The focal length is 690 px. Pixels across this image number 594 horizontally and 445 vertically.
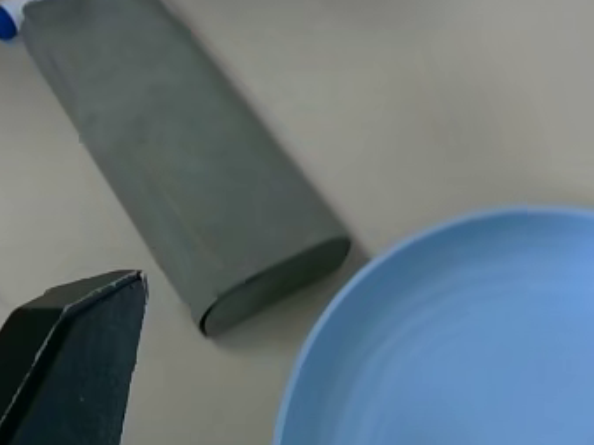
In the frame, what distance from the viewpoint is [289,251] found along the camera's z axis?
22.3 cm

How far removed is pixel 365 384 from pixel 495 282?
0.192 feet

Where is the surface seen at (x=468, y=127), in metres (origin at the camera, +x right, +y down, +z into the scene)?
(0.071, -0.039, 0.283)

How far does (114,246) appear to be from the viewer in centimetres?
24.9

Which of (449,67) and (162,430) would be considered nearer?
(162,430)

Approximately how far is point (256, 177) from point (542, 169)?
11.7 centimetres

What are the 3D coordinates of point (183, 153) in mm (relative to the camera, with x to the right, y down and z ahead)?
(-40, -24, 245)

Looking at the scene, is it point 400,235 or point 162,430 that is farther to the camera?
point 400,235

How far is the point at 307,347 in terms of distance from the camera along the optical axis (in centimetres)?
20.3

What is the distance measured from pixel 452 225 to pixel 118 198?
0.381ft

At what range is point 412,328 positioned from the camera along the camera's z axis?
0.733ft

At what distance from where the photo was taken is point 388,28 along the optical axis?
0.311 m

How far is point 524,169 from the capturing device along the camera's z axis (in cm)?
27.4

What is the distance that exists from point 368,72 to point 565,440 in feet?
0.542

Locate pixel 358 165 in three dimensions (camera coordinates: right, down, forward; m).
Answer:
(0.024, -0.022, 0.272)

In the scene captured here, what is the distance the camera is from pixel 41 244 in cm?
24.8

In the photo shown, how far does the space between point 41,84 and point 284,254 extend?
0.468 feet

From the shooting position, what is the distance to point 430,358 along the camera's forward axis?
221 mm

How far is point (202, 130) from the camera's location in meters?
0.252

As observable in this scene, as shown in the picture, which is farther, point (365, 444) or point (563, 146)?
point (563, 146)

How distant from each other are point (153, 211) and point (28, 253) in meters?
0.052
